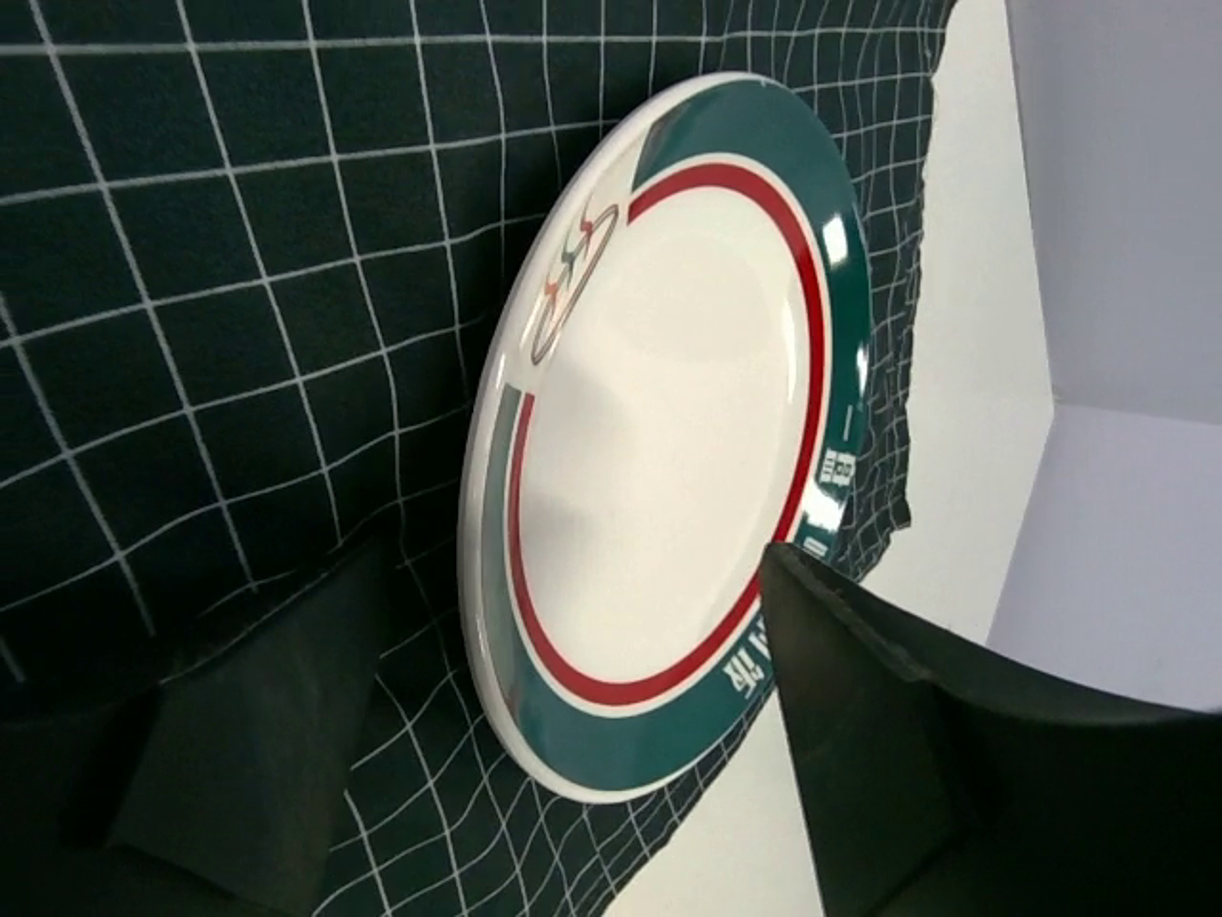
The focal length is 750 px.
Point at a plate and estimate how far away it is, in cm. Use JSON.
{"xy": [669, 425], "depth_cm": 21.2}
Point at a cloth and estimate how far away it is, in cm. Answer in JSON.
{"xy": [273, 205], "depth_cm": 11.5}
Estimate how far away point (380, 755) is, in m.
0.16
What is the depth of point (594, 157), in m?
0.14
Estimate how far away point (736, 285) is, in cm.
22.4
